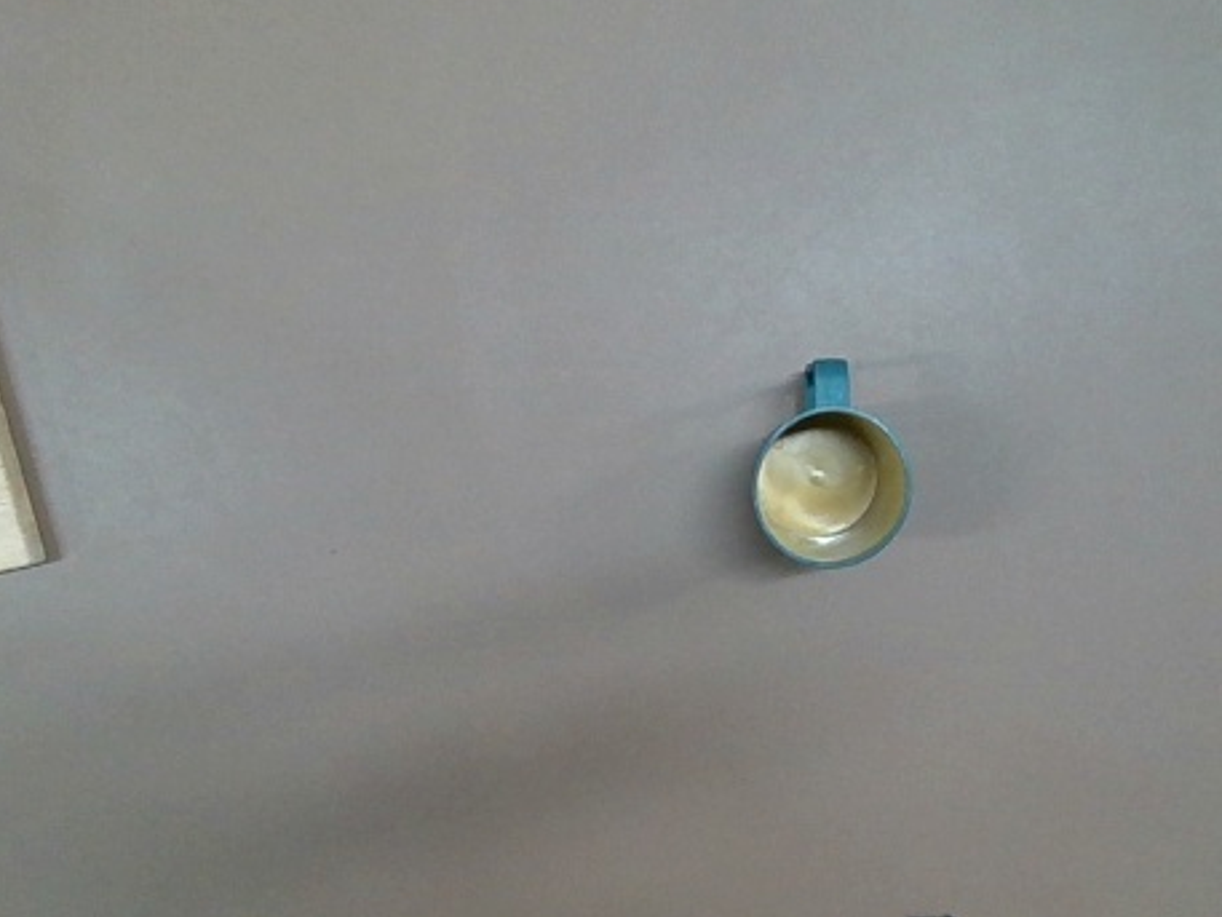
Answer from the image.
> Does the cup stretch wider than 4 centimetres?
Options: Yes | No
Yes
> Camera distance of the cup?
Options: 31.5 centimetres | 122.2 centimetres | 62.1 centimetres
62.1 centimetres
